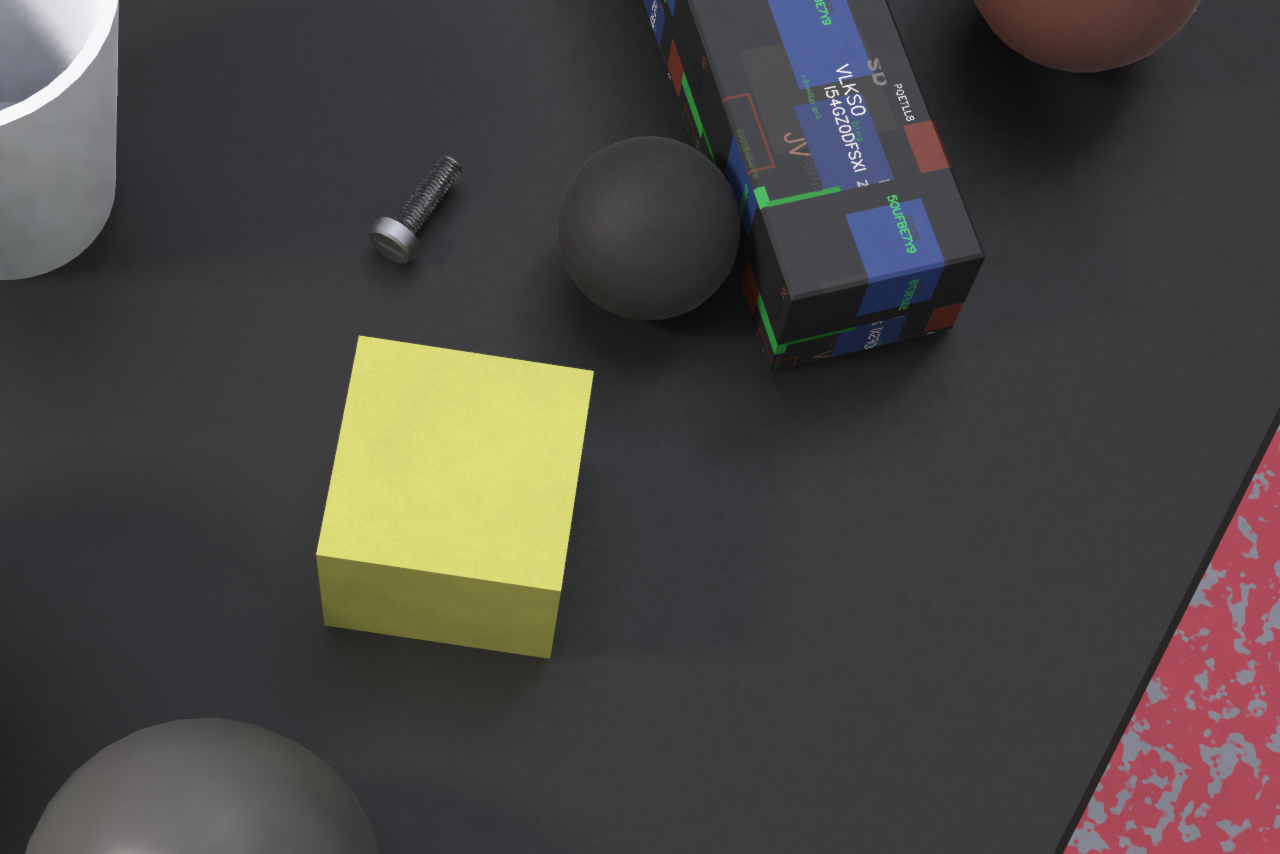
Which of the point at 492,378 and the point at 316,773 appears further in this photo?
the point at 492,378

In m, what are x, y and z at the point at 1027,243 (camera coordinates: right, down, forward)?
(0.089, -0.042, 0.544)

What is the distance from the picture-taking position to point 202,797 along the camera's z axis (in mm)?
412

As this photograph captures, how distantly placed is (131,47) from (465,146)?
80 mm

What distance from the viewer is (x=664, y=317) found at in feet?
1.680

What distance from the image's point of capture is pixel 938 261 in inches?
19.62

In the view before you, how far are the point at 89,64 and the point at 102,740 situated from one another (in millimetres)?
136

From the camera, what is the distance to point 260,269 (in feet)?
1.722

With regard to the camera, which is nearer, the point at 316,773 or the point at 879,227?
the point at 316,773

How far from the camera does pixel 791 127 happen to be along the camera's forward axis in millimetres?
508

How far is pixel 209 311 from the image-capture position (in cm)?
52.0

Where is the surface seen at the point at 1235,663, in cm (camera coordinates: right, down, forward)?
(30.8, 12.3, 122.7)

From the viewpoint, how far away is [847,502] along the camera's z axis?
20.26 inches

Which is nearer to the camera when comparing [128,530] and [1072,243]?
[128,530]

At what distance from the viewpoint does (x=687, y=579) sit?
504 millimetres

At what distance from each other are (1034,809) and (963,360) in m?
0.103

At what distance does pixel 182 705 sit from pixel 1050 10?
0.790ft
